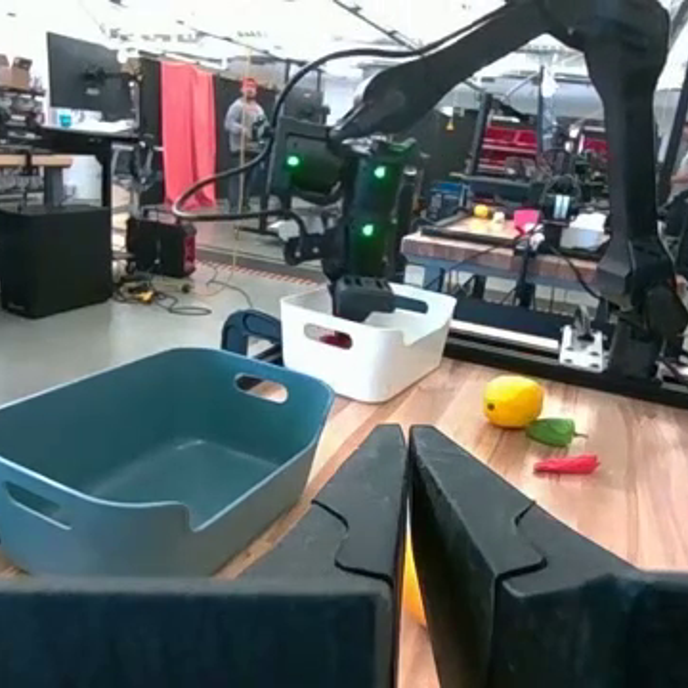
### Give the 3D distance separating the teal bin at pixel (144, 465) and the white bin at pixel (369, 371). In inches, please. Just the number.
9.2

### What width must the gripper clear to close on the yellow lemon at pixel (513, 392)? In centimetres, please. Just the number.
5.4

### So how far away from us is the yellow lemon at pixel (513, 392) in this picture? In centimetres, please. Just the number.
58.2

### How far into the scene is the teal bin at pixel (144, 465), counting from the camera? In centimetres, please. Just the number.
45.3

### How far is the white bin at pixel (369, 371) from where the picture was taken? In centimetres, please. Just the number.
60.0

